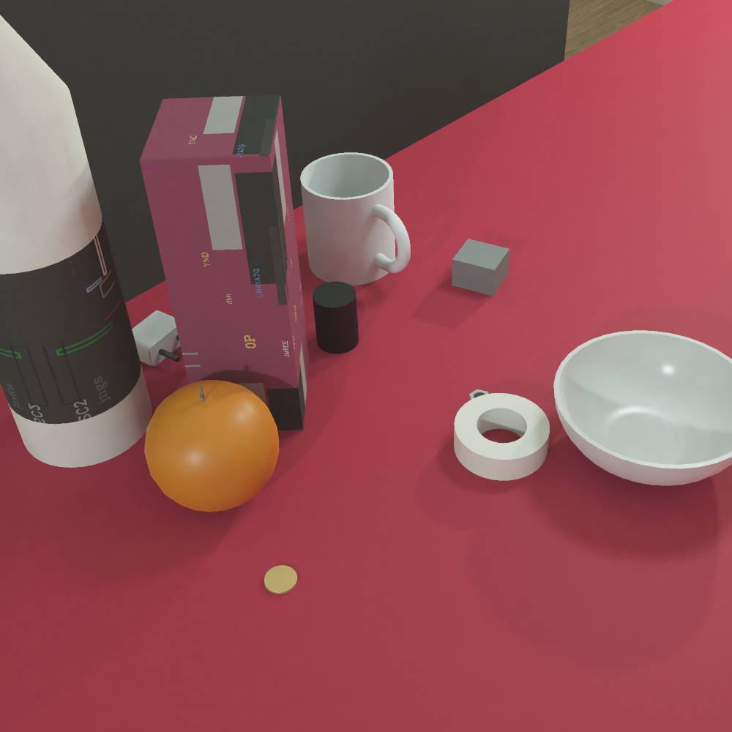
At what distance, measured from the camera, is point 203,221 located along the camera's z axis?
539 mm

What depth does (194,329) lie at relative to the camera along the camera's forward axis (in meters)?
0.59

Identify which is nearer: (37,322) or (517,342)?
(37,322)

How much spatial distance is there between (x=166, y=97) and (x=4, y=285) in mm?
617

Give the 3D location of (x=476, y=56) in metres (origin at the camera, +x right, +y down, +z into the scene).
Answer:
(0.168, -0.473, 1.471)

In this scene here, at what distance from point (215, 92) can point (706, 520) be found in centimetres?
79.9

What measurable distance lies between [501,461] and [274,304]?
16.9 centimetres

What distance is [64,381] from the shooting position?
0.58 meters

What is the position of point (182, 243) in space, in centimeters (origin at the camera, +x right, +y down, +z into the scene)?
(-10.5, -7.0, 54.8)

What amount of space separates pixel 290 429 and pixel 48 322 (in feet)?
0.57

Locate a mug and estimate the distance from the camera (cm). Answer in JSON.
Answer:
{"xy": [352, 223], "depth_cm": 73.0}

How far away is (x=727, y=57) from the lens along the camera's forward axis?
105.7cm

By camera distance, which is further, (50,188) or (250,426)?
(250,426)

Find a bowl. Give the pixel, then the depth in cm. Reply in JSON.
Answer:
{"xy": [648, 406], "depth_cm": 64.2}

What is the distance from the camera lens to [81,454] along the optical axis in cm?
62.3

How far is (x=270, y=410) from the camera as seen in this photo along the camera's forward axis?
634mm

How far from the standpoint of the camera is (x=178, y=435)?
0.55 metres

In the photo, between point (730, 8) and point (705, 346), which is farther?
point (730, 8)

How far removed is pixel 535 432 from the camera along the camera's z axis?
608mm
